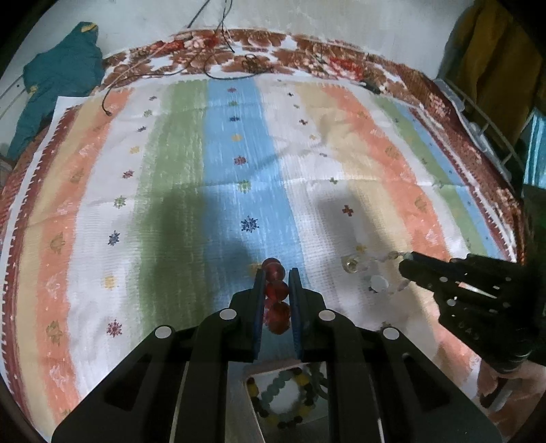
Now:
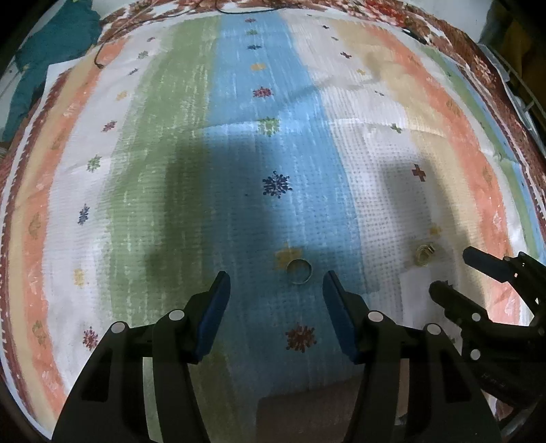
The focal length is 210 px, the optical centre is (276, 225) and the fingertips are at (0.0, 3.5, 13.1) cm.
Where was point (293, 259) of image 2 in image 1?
[259, 269]
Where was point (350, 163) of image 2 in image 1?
[296, 209]
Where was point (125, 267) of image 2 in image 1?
[151, 274]
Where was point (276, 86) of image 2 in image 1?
[249, 155]
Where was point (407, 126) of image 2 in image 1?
[343, 177]
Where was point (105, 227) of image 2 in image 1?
[136, 248]
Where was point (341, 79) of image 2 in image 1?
[296, 146]
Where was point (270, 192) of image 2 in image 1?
[245, 229]
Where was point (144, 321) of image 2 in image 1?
[167, 310]
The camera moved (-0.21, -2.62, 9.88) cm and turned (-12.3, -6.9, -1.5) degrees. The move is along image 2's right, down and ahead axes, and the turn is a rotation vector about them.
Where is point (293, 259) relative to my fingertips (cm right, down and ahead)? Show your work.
Same point in image 1: (259, 269)
Lens distortion: small
With the camera's turn undone = (259, 269) rotated by (12.3, 6.9, 1.5) degrees = (284, 223)
Parallax in y = 223 - 259 = -36 px
Pixels from centre = 223 - 225 = -2 px
Depth = (focal length * move down - pixels from centre * move ahead) / parallax = (210 * (-2.62) - (-2) * 9.88) / (-36) = (-550.2 - (-19.76)) / (-36) = -530.44 / (-36) = 14.7 cm
Right of the camera = (x - centre x) * depth / focal length = (293 - 276) * 14.7 / 210 = 1.2 cm
Down from the camera = (y - centre y) * depth / focal length = (259 - 225) * 14.7 / 210 = 2.4 cm
Offset = (right, down, depth) - fingertips = (1.2, 2.4, 14.7) - (0.0, 3.5, 13.1) = (1.2, -1.1, 1.6) cm
If I closed now, would that point be between the fingertips? no
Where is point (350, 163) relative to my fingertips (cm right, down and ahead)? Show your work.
Same point in image 1: (296, 209)
Lens distortion: too large to triangulate
Estimated depth ~ 16.9 cm
Right of the camera ~ 6.4 cm
Down from the camera ~ -5.3 cm
Offset = (right, down, depth) - fingertips = (6.4, -5.3, 16.9) - (0.0, 3.5, 13.1) = (6.4, -8.8, 3.8) cm
If I closed now, would that point be between the fingertips? no
